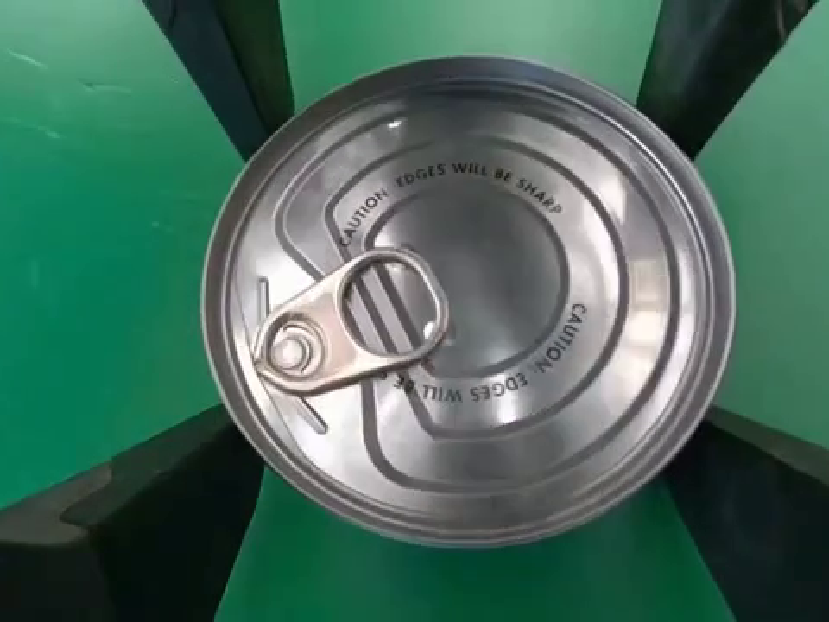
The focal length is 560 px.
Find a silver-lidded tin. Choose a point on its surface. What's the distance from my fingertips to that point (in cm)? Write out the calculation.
Where the fingertips would meet: at (464, 413), depth ≈ 11.0 cm
Silver-lidded tin: at (470, 170), depth ≈ 8.6 cm
Forward = object depth - fingertip depth = 8.6 - 11.0 = -2.4 cm
Right of the fingertips ≈ -0.1 cm
Down from the fingertips ≈ -4.2 cm
Total distance = sqrt(forward^2 + right^2 + down^2) = sqrt((-2.4)^2 + (-0.1)^2 + (-4.2)^2) = 4.8 cm
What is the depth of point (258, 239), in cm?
8.8
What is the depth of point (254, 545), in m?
0.11
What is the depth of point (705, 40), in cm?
7.9
